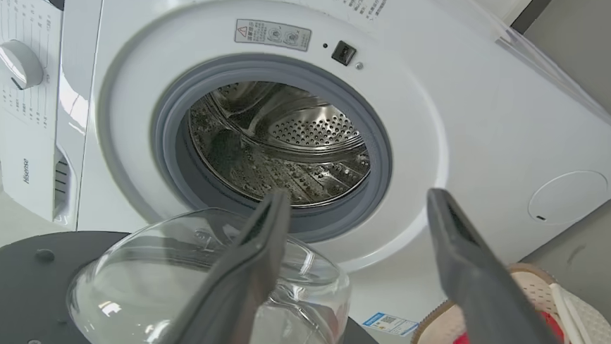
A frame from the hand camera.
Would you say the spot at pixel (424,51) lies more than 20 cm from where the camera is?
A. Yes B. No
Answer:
A
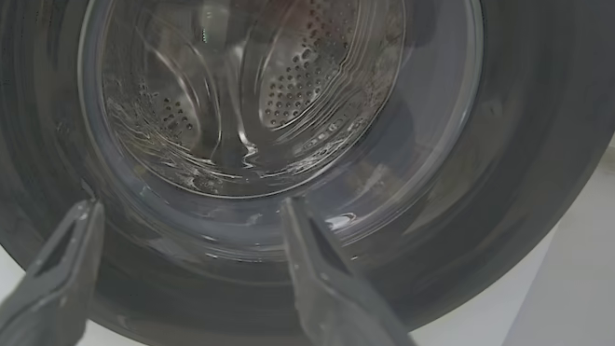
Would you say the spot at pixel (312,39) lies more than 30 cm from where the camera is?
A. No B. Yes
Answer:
B
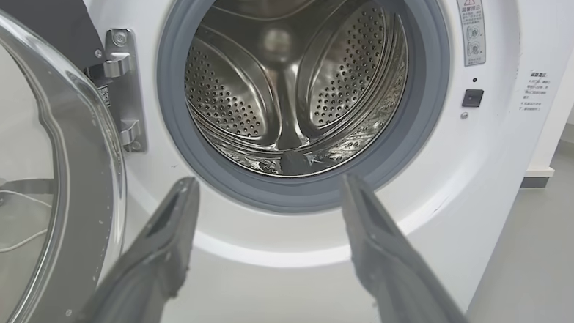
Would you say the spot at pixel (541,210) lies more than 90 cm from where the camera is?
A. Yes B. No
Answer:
A
